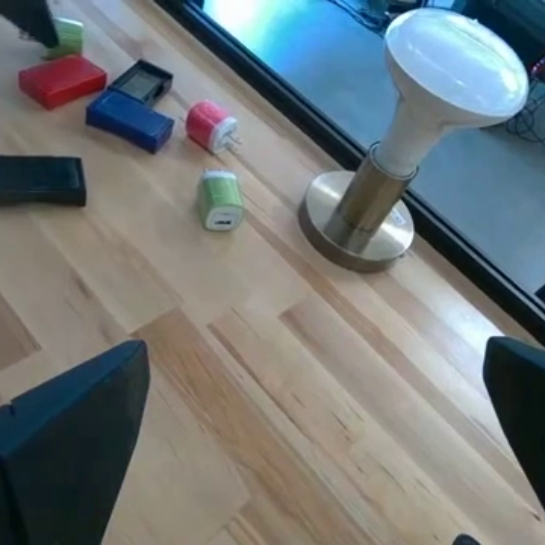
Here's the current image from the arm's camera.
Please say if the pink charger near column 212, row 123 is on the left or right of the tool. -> Left
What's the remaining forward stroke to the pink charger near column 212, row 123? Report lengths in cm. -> 33.1 centimeters
